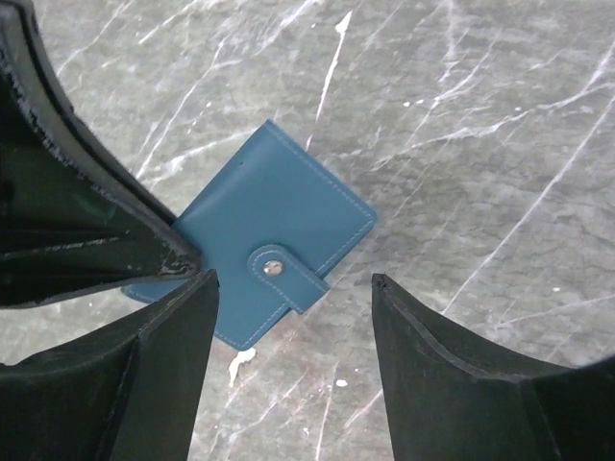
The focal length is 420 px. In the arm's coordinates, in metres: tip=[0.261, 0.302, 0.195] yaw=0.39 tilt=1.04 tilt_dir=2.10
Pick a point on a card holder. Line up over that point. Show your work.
Card holder: at (275, 221)
Spot straight below the gripper: (322, 284)
Gap right in the image ≈ -0.018 m
Gap up in the image ≈ 0.028 m
Image right, in the arm's axes = (cos(yaw), sin(yaw)) = (cos(0.39), sin(0.39)) = (0.925, 0.380)
Image up, in the arm's axes = (-sin(yaw), cos(yaw)) = (-0.380, 0.925)
Move = gap right * image right + gap up * image up = -0.018 * (0.925, 0.380) + 0.028 * (-0.380, 0.925) = (-0.027, 0.019) m
Target = tip + move = (0.261, 0.302) + (-0.027, 0.019) = (0.234, 0.321) m
Length of the move = sqrt((-0.027)^2 + 0.019^2) = 0.033 m
Lined up to begin with (within 0.02 m)? 0.033 >= 0.02, so no
